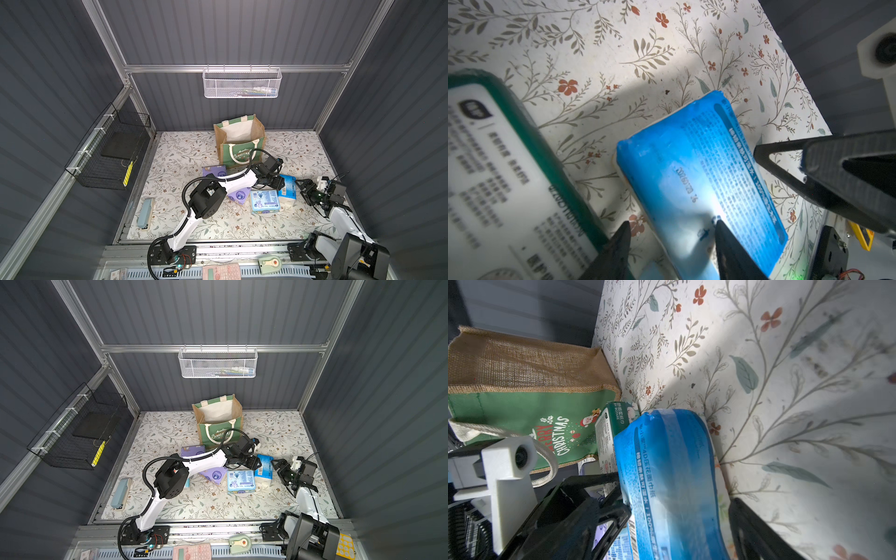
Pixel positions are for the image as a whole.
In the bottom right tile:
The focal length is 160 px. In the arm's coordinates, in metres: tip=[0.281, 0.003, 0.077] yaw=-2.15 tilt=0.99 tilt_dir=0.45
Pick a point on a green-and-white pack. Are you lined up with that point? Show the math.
Green-and-white pack: at (612, 425)
Where the gripper would land if lowered vertically: (691, 495)
Error right in the picture ≈ -0.144 m
Error up in the picture ≈ 0.038 m
Picture right, in the arm's axes = (cos(yaw), sin(yaw)) = (cos(-2.15), sin(-2.15)) = (-0.547, -0.837)
Picture up, in the arm's axes = (-sin(yaw), cos(yaw)) = (0.837, -0.547)
Move = error right · picture right + error up · picture up = -0.144 · (-0.547, -0.837) + 0.038 · (0.837, -0.547) = (0.111, 0.100) m
Goal = tip + move = (0.281, 0.003) + (0.111, 0.100) = (0.392, 0.103) m
Distance to move = √(0.111² + 0.100²) = 0.149 m
Lined up (within 0.02 m)? 0.149 ≥ 0.02, so no
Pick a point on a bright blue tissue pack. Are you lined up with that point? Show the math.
Bright blue tissue pack: at (666, 461)
Where the gripper would land if lowered vertically: (691, 495)
Error right in the picture ≈ -0.011 m
Error up in the picture ≈ 0.022 m
Picture right, in the arm's axes = (cos(yaw), sin(yaw)) = (cos(-2.15), sin(-2.15)) = (-0.547, -0.837)
Picture up, in the arm's axes = (-sin(yaw), cos(yaw)) = (0.837, -0.547)
Move = error right · picture right + error up · picture up = -0.011 · (-0.547, -0.837) + 0.022 · (0.837, -0.547) = (0.024, -0.003) m
Goal = tip + move = (0.281, 0.003) + (0.024, -0.003) = (0.305, 0.000) m
Distance to move = √(0.024² + (-0.003)²) = 0.024 m
Lined up (within 0.02 m)? 0.024 ≥ 0.02, so no
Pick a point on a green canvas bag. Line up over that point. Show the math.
Green canvas bag: at (509, 401)
Where the gripper would land if lowered vertically: (691, 495)
Error right in the picture ≈ -0.265 m
Error up in the picture ≈ 0.069 m
Picture right, in the arm's axes = (cos(yaw), sin(yaw)) = (cos(-2.15), sin(-2.15)) = (-0.547, -0.837)
Picture up, in the arm's axes = (-sin(yaw), cos(yaw)) = (0.837, -0.547)
Move = error right · picture right + error up · picture up = -0.265 · (-0.547, -0.837) + 0.069 · (0.837, -0.547) = (0.203, 0.184) m
Goal = tip + move = (0.281, 0.003) + (0.203, 0.184) = (0.484, 0.187) m
Distance to move = √(0.203² + 0.184²) = 0.274 m
Already lined up (within 0.02 m)? 0.274 ≥ 0.02, so no
